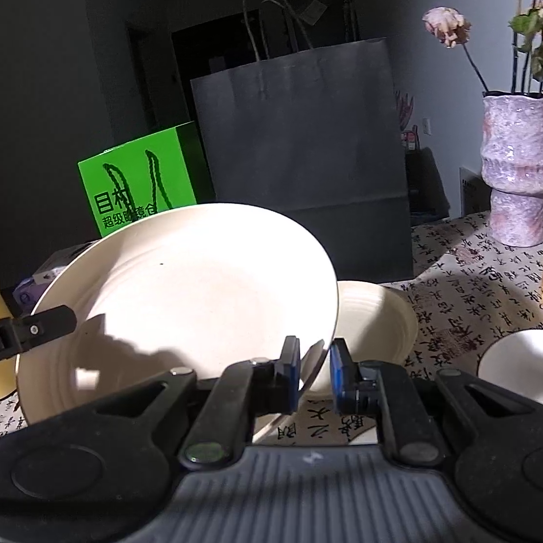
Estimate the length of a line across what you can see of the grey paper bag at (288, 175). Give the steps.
True span ≈ 26.2 cm
Edge pixels: (214, 188), (405, 156)
Span in pixels = sqrt((405 - 214)^2 + (188 - 156)^2) = 194 px
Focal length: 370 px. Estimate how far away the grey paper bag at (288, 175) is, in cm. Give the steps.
Distance = focal length * true span / span in pixels = 370 * 26.2 / 194 = 50.0 cm
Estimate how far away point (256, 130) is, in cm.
45.2
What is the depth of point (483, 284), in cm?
47.1
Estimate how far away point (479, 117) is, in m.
1.260
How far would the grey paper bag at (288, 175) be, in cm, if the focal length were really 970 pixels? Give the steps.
Distance = focal length * true span / span in pixels = 970 * 26.2 / 194 = 131.0 cm
